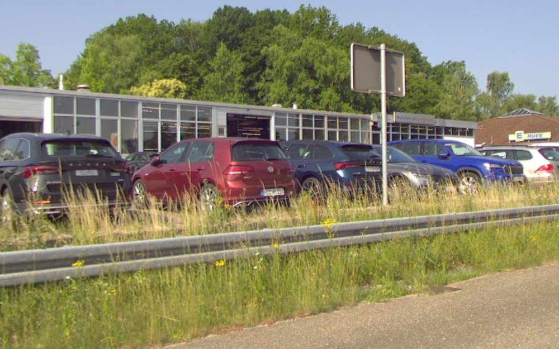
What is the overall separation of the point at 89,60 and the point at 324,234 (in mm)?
76549

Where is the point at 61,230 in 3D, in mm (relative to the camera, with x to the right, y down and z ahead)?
(-2527, 623, 6304)

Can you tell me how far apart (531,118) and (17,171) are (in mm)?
78752

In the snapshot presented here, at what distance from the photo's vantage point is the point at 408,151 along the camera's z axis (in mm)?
15266

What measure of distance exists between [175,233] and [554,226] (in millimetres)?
7403

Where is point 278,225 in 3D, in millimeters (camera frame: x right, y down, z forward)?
(-19, 606, 6947)

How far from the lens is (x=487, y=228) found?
31.0 feet

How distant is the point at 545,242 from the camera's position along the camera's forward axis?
9.92 m

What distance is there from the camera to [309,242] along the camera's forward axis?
7.19 meters

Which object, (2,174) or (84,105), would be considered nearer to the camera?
(2,174)

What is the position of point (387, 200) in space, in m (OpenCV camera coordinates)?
(1.66, 0.39, 8.76)

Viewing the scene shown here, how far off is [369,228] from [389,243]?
1.46ft

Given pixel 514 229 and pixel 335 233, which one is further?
pixel 514 229

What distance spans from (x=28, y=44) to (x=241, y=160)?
2935 inches

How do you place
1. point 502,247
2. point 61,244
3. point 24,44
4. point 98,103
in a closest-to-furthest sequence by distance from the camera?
1. point 61,244
2. point 502,247
3. point 98,103
4. point 24,44

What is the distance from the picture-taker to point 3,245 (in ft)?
16.6

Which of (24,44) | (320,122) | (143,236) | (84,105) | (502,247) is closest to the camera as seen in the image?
(143,236)

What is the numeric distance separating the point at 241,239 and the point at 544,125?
7259 centimetres

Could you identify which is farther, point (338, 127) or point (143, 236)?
point (338, 127)

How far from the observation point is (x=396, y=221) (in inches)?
326

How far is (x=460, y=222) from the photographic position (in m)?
9.18

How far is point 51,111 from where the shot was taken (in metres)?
27.9

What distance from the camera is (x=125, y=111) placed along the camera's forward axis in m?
32.5
